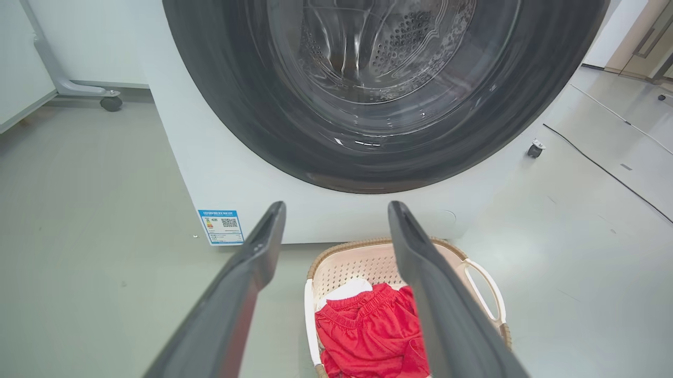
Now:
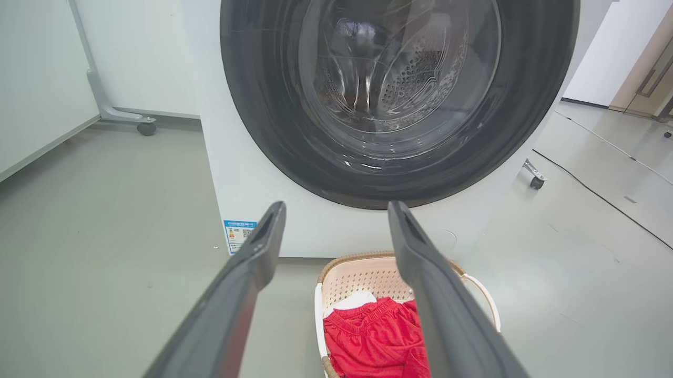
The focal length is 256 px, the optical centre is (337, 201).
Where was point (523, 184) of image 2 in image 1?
[521, 152]
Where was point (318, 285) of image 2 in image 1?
[309, 282]
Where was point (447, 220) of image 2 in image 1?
[447, 200]
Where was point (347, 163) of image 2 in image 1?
[337, 140]
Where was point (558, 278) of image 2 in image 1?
[553, 250]
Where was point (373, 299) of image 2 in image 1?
[369, 287]
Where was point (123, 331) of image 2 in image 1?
[98, 337]
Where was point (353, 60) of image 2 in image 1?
[339, 14]
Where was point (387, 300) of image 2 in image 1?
[383, 287]
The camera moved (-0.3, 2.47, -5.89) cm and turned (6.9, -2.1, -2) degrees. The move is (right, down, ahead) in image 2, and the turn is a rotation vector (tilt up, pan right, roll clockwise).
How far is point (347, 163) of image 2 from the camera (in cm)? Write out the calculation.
Same point in image 1: (337, 140)
Lens distortion: small
Without the rotation = (337, 140) rotated by (-6.9, 2.1, 2) degrees = (348, 172)
Disparity in y = 172 − 163 = 9 px, too small to triangulate
Estimated depth ≈ 44.9 cm
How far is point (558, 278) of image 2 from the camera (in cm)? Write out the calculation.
Same point in image 1: (553, 250)
Lens distortion: too large to triangulate
Estimated depth ≈ 79.0 cm
